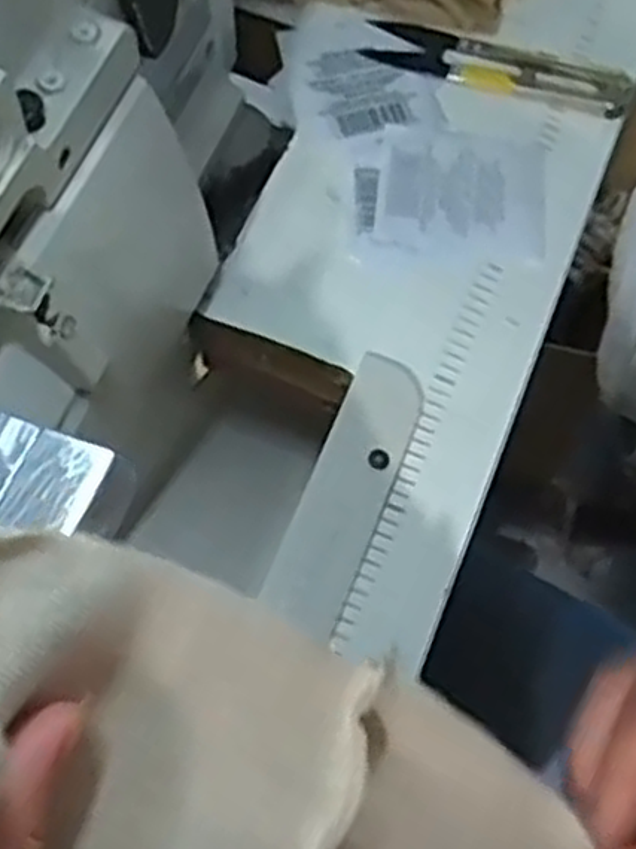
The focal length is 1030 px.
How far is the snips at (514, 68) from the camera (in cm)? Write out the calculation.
Edge pixels: (375, 45), (631, 101)
True size ≈ 10.0 cm
Size in the image = √((631 - 375)² + (101 - 45)²) = 262 px
Depth = focal length × true size / size in the image = 1030 × 10.0 / 262 = 39.3 cm
